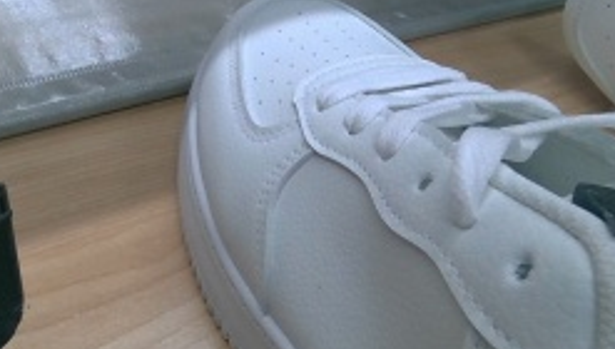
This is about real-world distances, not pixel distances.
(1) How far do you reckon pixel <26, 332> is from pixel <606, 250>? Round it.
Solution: roughly 6 inches
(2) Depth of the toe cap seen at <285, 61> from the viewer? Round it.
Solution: roughly 7 inches
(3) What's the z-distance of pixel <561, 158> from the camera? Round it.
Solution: roughly 5 inches
